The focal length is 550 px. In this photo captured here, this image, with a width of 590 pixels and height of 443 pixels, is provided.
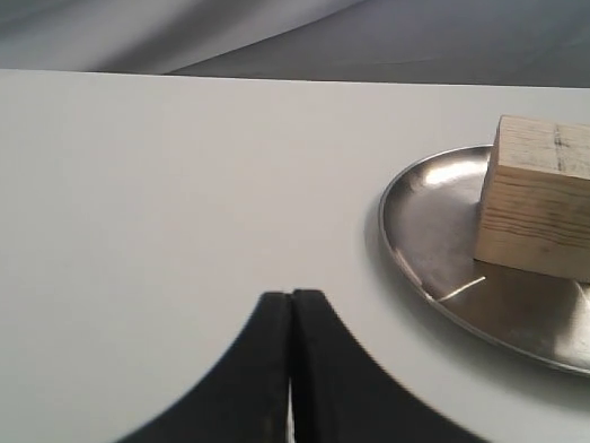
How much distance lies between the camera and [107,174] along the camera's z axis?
0.495m

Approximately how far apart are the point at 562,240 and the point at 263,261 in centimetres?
20.2

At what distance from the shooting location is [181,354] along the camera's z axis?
1.101 ft

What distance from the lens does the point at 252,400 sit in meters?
0.075

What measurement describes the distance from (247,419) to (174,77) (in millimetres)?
654

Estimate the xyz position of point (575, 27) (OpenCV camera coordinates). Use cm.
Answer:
(53.3, -36.8, 106.3)

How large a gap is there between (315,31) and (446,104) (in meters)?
0.540

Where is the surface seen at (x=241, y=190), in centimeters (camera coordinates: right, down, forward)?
(-4.6, -2.7, 47.6)

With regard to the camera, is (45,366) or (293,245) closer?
(45,366)

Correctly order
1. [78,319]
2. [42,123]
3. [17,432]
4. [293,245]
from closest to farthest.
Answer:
[17,432] → [78,319] → [293,245] → [42,123]

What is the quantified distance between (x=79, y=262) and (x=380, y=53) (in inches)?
33.76

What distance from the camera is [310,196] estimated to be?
0.470m

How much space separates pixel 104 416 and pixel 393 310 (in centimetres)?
18.4

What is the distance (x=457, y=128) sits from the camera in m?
0.570

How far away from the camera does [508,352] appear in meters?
0.326

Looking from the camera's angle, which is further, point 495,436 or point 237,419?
point 495,436

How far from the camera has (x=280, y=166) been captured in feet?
1.668

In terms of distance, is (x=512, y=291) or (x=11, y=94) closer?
(x=512, y=291)

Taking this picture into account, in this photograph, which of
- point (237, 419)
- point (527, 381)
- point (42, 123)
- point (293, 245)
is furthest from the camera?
point (42, 123)

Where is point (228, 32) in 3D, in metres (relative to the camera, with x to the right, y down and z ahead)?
(-0.131, -0.373, 1.086)

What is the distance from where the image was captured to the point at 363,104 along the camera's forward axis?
616 mm

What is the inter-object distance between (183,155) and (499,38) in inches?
31.74

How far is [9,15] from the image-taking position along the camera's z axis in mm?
1070
